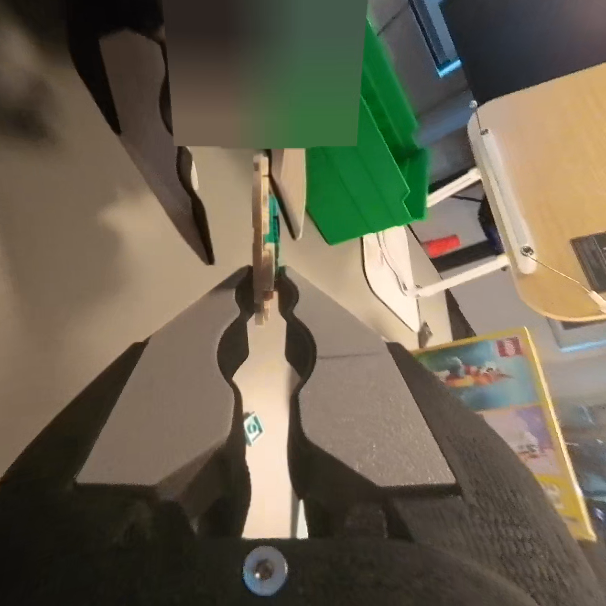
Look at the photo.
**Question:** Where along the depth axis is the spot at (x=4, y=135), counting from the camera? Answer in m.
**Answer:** 0.171 m.

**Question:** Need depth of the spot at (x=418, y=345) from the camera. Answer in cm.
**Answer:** 58.8 cm.

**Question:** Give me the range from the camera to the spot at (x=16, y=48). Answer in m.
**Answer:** 0.189 m.

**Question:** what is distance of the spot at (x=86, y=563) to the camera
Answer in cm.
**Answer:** 4.9 cm.

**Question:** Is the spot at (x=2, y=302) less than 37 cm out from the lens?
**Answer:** Yes.

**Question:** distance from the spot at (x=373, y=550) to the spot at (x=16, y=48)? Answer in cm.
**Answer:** 26.8 cm.

